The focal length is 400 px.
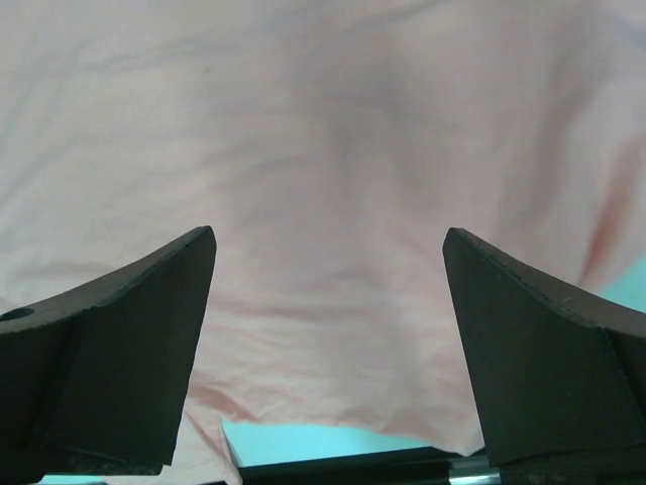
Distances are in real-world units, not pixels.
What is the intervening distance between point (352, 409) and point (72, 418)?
0.941 ft

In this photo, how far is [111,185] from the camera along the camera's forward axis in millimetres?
335

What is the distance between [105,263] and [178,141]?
0.133 m

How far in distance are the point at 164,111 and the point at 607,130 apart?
1.027 ft

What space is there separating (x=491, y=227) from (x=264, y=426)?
25.8 centimetres

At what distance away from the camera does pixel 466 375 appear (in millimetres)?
299

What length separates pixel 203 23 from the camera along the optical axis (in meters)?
0.288

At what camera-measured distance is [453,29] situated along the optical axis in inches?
9.89

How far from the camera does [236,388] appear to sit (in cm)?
35.2

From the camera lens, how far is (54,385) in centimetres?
6.8

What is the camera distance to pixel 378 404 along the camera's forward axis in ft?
1.060

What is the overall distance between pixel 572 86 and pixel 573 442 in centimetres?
24.2

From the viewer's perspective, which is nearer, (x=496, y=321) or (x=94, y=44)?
(x=496, y=321)

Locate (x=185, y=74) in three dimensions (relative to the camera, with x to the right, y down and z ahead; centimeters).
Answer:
(-10.9, -13.0, 29.9)

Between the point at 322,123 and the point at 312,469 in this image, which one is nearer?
the point at 322,123

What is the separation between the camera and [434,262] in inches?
11.30

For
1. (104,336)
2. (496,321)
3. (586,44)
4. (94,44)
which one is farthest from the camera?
(94,44)

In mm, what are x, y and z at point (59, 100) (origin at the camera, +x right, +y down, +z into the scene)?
(-227, -121, 330)

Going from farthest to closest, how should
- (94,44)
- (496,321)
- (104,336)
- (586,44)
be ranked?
1. (94,44)
2. (586,44)
3. (496,321)
4. (104,336)

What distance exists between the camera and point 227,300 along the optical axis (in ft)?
1.094

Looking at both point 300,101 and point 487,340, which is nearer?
point 487,340

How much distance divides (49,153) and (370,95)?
28.3 centimetres

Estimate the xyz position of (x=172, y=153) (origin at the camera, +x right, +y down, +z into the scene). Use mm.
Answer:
(-125, -73, 316)
